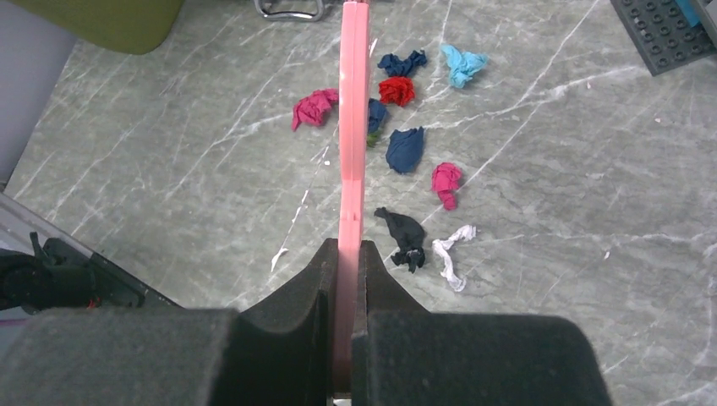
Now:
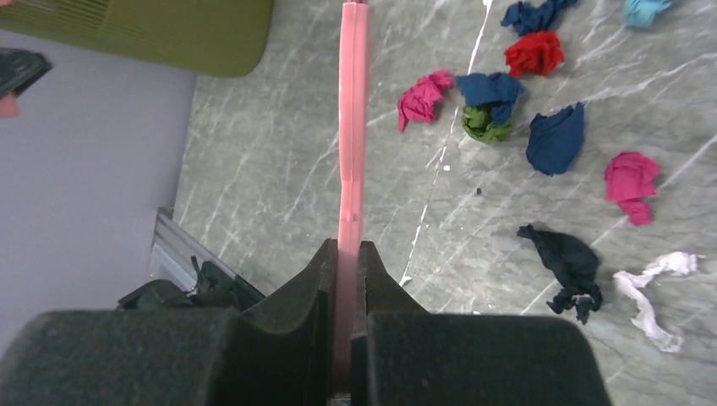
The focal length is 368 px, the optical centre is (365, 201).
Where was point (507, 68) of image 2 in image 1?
[379, 96]
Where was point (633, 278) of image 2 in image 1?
[443, 243]
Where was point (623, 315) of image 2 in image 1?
[436, 270]
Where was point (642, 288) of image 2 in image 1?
[447, 250]
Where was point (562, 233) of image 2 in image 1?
[404, 214]
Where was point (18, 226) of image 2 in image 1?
out of view
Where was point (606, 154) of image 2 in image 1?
[434, 163]
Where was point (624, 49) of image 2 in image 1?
[448, 99]
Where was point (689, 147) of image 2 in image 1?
[477, 164]
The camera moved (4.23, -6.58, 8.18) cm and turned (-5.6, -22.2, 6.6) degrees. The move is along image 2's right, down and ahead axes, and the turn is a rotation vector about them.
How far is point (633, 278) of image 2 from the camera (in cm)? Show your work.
Same point in image 1: (443, 243)
Lens distortion: small
Corrected for the turn = (443, 243) rotated by (5.6, 22.2, -6.6) degrees = (617, 191)
Disparity in y = 191 - 278 = -87 px
Pixels from centre = 191 - 201 = -10 px
Depth = (focal length × move down - pixels from centre × move ahead) / disparity = (368 × (-6.58) - (-10) × 8.18) / (-87) = (-2421.44 - (-81.8)) / (-87) = -2339.64 / (-87) = 26.9 cm
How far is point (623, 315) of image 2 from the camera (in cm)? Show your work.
Same point in image 1: (436, 270)
Lens distortion: small
Corrected for the turn = (436, 270) rotated by (5.6, 22.2, -6.6) degrees = (610, 223)
Disparity in y = 223 - 315 = -92 px
Pixels from centre = 223 - 201 = 22 px
Depth = (focal length × move down - pixels from centre × move ahead) / disparity = (368 × (-6.58) - 22 × 8.18) / (-92) = (-2421.44 - 179.96) / (-92) = -2601.4 / (-92) = 28.3 cm
